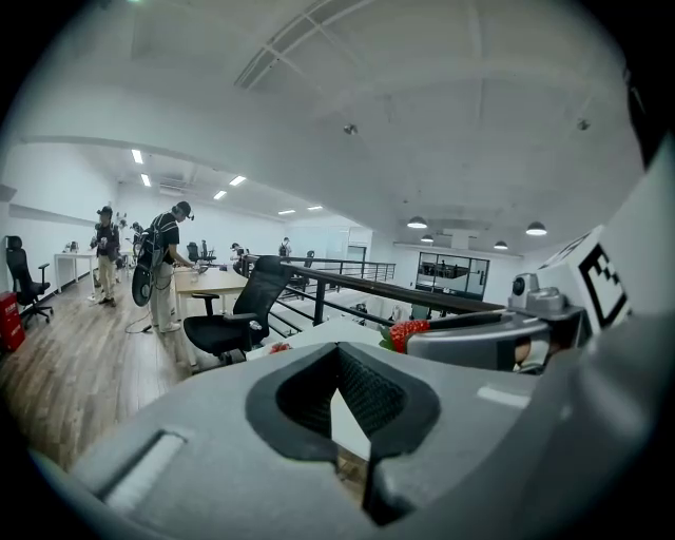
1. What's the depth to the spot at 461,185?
Its depth is about 3284mm.
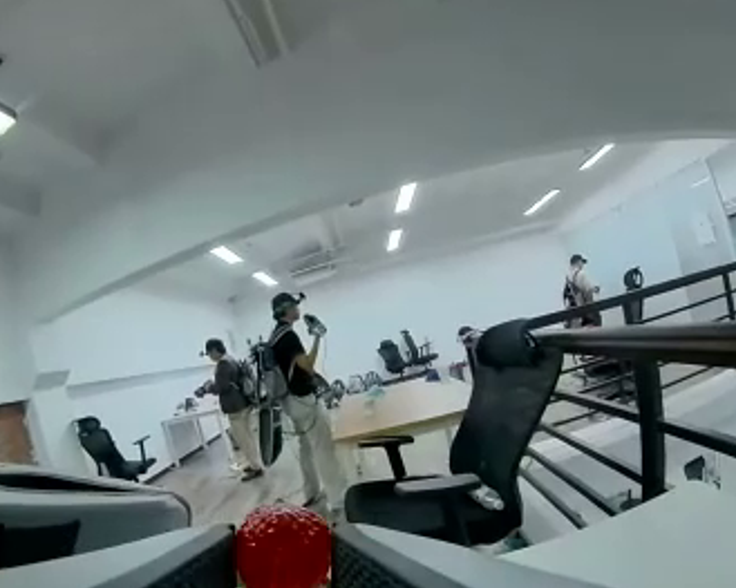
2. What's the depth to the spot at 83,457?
Its depth is about 2336mm.
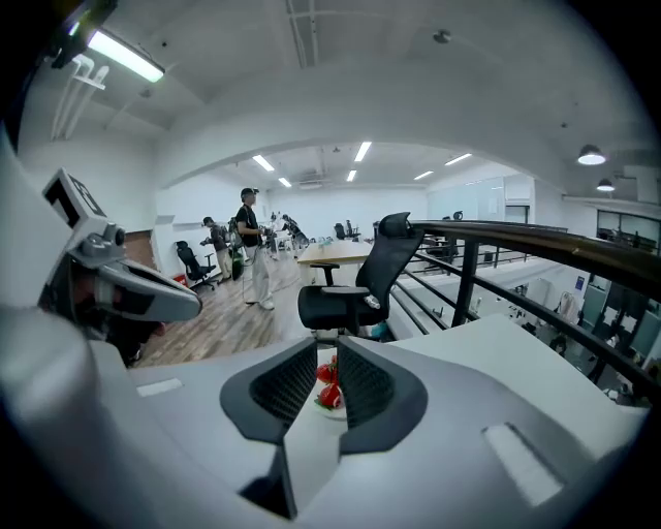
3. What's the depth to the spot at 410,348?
Its depth is about 304mm.
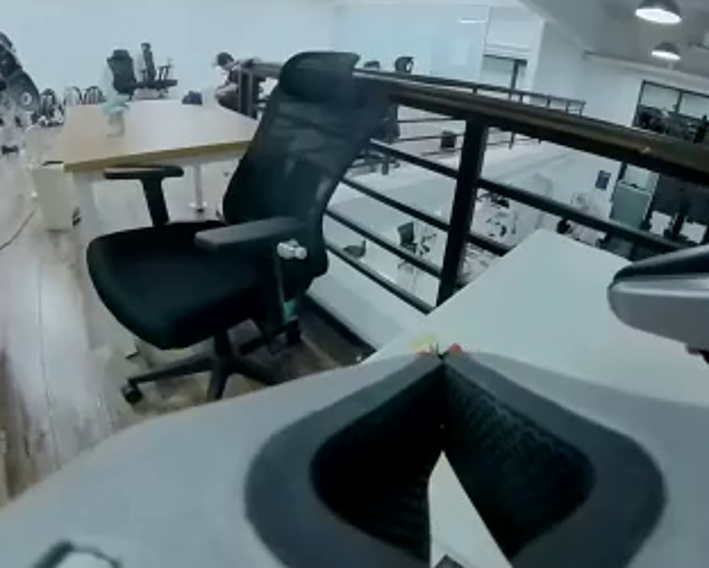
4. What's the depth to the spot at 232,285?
Its depth is about 837mm.
